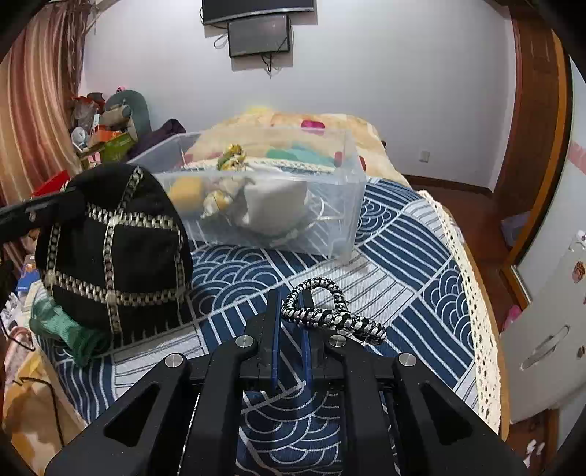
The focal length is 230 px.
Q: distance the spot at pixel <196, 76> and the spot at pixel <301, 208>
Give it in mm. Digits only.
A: 1681
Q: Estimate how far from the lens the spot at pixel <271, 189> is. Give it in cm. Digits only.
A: 15.3
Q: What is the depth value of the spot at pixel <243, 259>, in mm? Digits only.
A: 191
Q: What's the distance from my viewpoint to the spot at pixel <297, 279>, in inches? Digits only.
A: 6.7
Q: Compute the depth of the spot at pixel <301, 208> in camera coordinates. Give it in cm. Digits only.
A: 16.0
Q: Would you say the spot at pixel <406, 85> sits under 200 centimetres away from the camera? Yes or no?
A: Yes
